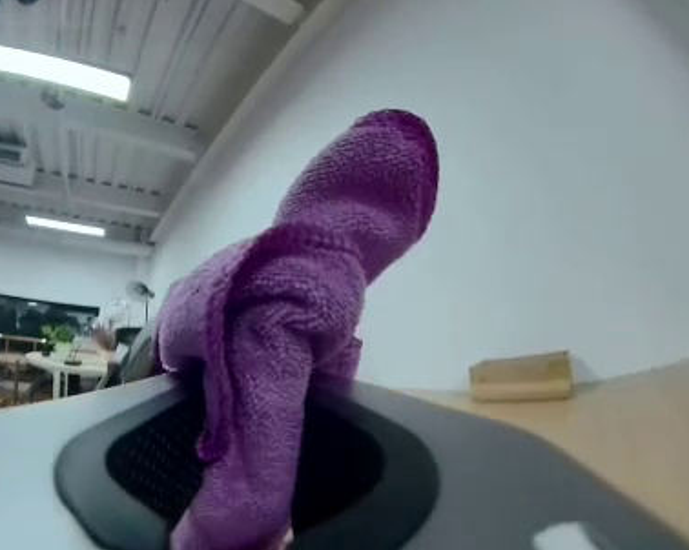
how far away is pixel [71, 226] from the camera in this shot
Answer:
Roughly 2.56 metres
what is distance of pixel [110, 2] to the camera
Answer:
Roughly 0.76 metres
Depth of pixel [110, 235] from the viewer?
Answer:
Roughly 3.07 metres
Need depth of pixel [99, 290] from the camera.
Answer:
Roughly 2.98 metres
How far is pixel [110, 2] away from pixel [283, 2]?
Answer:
Roughly 1.11 metres
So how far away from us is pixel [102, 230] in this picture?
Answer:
Roughly 2.93 metres
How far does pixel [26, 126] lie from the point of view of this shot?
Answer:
Roughly 1.25 metres
